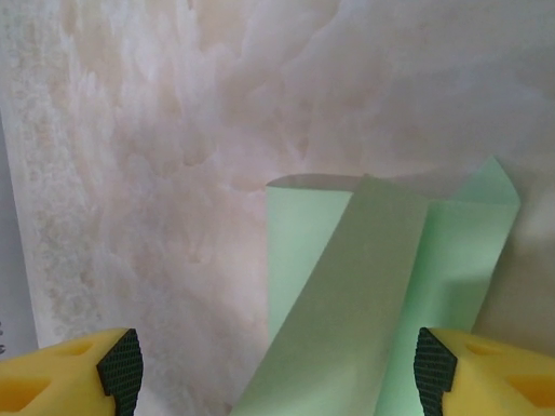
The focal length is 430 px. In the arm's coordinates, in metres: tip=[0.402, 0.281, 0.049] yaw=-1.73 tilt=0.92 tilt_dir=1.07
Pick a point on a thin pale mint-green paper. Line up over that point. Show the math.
Thin pale mint-green paper: at (356, 267)
Going straight down, the gripper lands at: (299, 339)
Error right in the picture ≈ 0.005 m
Error up in the picture ≈ 0.016 m
Picture right, in the arm's axes = (cos(yaw), sin(yaw)) = (cos(-1.73), sin(-1.73)) = (-0.159, -0.987)
Picture up, in the arm's axes = (-sin(yaw), cos(yaw)) = (0.987, -0.159)
Move = error right × picture right + error up × picture up = 0.005 × (-0.159, -0.987) + 0.016 × (0.987, -0.159) = (0.015, -0.007) m
Target = tip + move = (0.402, 0.281) + (0.015, -0.007) = (0.417, 0.274) m
Length of the move = √(0.015² + (-0.007)²) = 0.017 m
Lined up already (within 0.02 m)? 0.017 < 0.02, so yes
